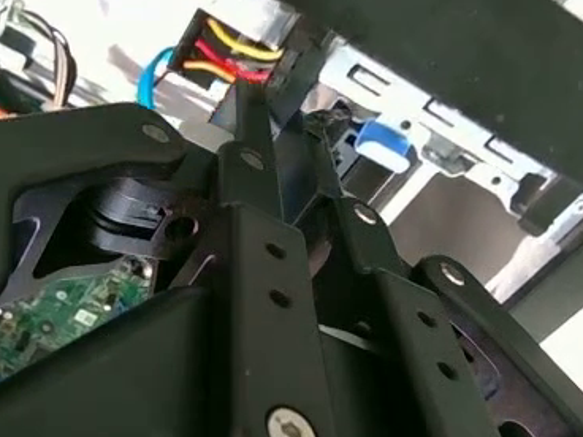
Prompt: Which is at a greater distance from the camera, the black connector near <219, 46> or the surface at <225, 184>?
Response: the black connector near <219, 46>

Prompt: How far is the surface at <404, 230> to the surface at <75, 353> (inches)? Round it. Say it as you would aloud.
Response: eleven inches

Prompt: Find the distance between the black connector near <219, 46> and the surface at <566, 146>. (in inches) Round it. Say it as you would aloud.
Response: four inches

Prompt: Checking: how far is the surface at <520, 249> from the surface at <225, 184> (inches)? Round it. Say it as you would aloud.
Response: five inches

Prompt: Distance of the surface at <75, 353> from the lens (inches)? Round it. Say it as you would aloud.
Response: three inches

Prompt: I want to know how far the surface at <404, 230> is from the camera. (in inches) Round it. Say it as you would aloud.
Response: thirteen inches

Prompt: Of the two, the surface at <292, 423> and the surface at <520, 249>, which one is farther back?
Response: the surface at <520, 249>

